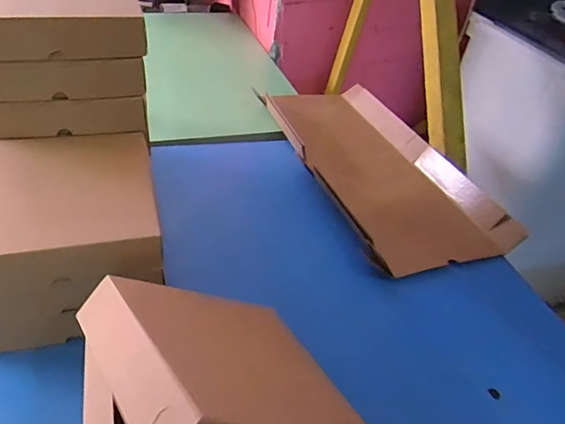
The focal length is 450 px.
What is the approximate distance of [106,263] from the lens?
0.497 m

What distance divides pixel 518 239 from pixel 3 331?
77.5cm

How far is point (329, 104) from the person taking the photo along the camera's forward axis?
3.592 feet

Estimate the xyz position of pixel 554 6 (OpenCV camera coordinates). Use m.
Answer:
(0.648, -0.491, 1.121)

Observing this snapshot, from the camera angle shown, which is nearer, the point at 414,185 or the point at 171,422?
the point at 171,422

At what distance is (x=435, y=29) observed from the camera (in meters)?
0.927

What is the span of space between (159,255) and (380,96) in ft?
2.927

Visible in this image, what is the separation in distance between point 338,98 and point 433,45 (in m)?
0.281

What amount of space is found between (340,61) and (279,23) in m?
0.215

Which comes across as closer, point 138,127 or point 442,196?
point 138,127

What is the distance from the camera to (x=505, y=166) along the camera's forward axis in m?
1.203

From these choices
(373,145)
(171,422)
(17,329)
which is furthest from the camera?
(373,145)

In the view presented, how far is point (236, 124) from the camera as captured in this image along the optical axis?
102.7 centimetres

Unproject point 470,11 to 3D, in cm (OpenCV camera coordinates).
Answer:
(50.3, -53.9, 124.9)

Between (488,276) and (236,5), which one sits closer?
(488,276)

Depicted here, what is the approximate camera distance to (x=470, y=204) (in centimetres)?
84.1

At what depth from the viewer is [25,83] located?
56.5 cm

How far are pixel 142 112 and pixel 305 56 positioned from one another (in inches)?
32.44

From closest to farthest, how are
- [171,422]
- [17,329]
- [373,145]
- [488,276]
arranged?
[171,422]
[17,329]
[488,276]
[373,145]

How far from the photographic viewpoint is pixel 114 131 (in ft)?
2.106

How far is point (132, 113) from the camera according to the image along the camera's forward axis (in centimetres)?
63.4

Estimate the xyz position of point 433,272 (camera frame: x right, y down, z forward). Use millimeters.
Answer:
(242, 98, 745)

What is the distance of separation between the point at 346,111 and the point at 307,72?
0.323 m
